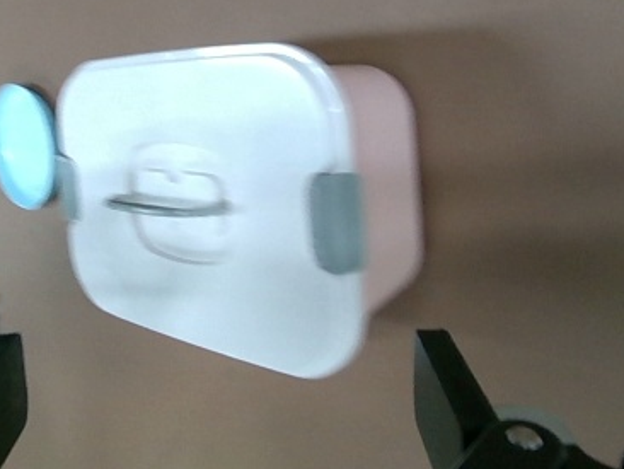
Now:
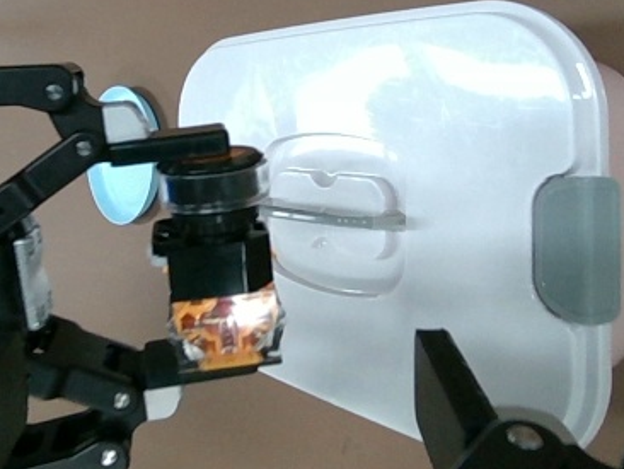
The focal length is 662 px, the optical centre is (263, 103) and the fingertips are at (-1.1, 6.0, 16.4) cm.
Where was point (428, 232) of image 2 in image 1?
[246, 215]
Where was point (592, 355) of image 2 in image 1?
[351, 296]
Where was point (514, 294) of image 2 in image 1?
[300, 257]
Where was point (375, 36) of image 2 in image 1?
[197, 68]
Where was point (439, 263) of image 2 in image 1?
[254, 237]
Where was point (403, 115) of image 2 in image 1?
[219, 129]
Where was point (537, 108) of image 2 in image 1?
[304, 126]
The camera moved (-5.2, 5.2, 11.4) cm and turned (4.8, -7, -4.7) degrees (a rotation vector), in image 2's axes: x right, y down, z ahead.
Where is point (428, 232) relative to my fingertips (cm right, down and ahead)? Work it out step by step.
Same point in image 1: (246, 215)
Lens distortion: small
With the camera's turn undone = (246, 215) rotated by (-4.8, 7, 4.7) degrees = (316, 275)
Parallax in x = 316 - 428 = -112 px
Pixels from centre = 316 - 263 = 53 px
Depth = (focal length * move right - pixels from centre * move ahead) / parallax = (662 * (-5.2) - 53 * 11.4) / (-112) = (-3442.4 - 604.2) / (-112) = -4046.6 / (-112) = 36.1 cm
Right of the camera = (x - centre x) * depth / focal length = (428 - 263) * 36.1 / 662 = 9.0 cm
Down from the camera = (y - centre y) * depth / focal length = (232 - 103) * 36.1 / 662 = 7.0 cm
From the fingertips = (right, down, depth) - fingertips = (9.0, 7.0, 36.1) - (-1.1, 6.0, 16.4) = (10.1, 1.0, 19.7) cm
Between the fingers? no
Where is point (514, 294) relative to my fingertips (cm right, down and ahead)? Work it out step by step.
Same point in image 1: (300, 257)
Lens distortion: small
With the camera's turn undone = (300, 257) rotated by (-4.8, 7, 4.7) degrees = (368, 325)
Parallax in x = 368 - 514 = -146 px
Pixels from centre = 368 - 263 = 105 px
Depth = (focal length * move right - pixels from centre * move ahead) / parallax = (662 * (-5.2) - 105 * 11.4) / (-146) = (-3442.4 - 1197) / (-146) = -4639.4 / (-146) = 31.8 cm
Right of the camera = (x - centre x) * depth / focal length = (514 - 263) * 31.8 / 662 = 12.1 cm
Down from the camera = (y - centre y) * depth / focal length = (294 - 103) * 31.8 / 662 = 9.2 cm
From the fingertips = (right, down, depth) - fingertips = (12.1, 9.2, 31.8) - (-1.1, 6.0, 16.4) = (13.2, 3.2, 15.4) cm
Between the fingers? no
